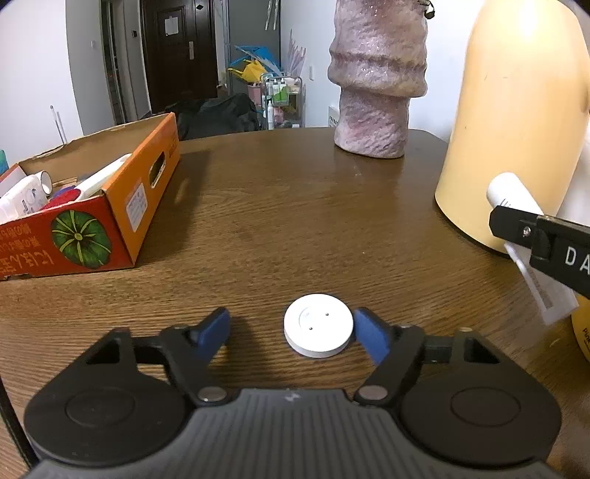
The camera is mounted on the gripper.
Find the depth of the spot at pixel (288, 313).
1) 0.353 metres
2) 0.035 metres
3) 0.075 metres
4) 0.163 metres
4
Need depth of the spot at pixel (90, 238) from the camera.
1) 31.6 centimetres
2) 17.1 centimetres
2
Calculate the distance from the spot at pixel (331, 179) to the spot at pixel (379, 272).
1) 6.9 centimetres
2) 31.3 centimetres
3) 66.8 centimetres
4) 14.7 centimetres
4
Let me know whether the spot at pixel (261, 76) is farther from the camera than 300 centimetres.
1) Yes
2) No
2
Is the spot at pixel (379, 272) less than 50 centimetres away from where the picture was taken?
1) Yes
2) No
1
